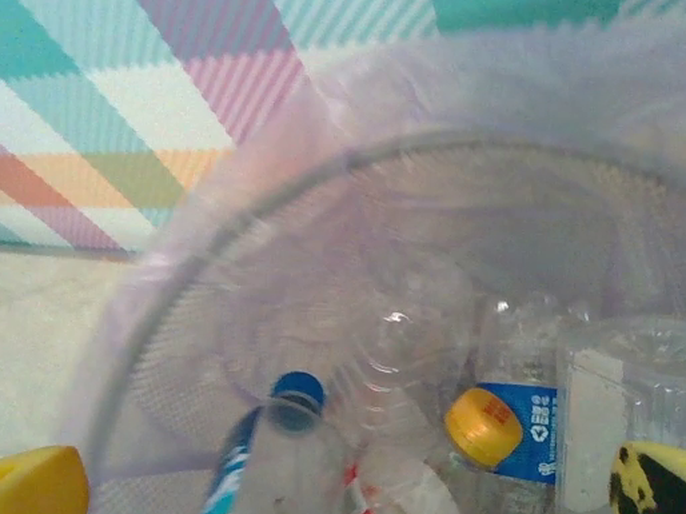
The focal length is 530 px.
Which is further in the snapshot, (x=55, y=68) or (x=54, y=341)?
(x=54, y=341)

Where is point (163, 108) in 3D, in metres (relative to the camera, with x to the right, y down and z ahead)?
(-0.136, -0.112, 0.399)

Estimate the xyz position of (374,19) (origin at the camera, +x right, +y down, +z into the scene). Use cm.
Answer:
(1.7, -12.9, 28.8)

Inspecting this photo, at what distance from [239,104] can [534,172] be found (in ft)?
0.789

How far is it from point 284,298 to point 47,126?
0.342 m

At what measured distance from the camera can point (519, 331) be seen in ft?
0.953

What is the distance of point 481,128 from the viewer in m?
0.196

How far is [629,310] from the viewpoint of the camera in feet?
0.719

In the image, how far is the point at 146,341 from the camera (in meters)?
0.208

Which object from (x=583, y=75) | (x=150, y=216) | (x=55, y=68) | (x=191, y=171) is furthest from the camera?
(x=150, y=216)

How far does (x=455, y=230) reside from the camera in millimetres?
242

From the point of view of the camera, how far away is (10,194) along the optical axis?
23.68 inches

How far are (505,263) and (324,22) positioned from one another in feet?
0.548

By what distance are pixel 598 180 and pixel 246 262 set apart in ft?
0.462

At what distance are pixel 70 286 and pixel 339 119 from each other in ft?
1.806

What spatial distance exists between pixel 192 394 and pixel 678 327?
0.201m

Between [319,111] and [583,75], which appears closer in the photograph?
[583,75]

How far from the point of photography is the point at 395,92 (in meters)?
0.202

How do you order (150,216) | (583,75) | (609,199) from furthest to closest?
1. (150,216)
2. (609,199)
3. (583,75)

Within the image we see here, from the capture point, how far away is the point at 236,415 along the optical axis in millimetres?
256

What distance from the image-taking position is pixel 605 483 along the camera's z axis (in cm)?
20.9

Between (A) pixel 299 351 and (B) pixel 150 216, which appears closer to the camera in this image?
(A) pixel 299 351

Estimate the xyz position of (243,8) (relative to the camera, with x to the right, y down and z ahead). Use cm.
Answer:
(-5.7, -14.1, 30.2)
